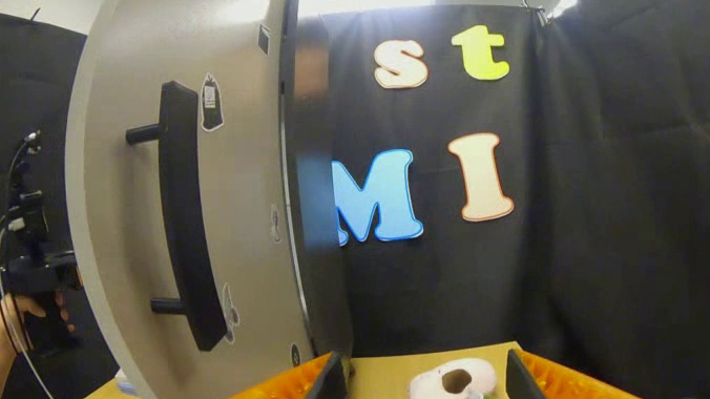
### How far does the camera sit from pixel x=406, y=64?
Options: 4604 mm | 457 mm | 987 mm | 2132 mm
987 mm

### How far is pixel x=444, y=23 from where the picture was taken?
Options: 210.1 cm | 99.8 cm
99.8 cm

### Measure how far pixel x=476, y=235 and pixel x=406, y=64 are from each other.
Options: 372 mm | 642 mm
642 mm

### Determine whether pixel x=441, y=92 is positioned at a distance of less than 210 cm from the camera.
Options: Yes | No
Yes

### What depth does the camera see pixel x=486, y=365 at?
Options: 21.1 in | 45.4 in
21.1 in

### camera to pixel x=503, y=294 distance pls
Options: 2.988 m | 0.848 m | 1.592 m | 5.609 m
0.848 m

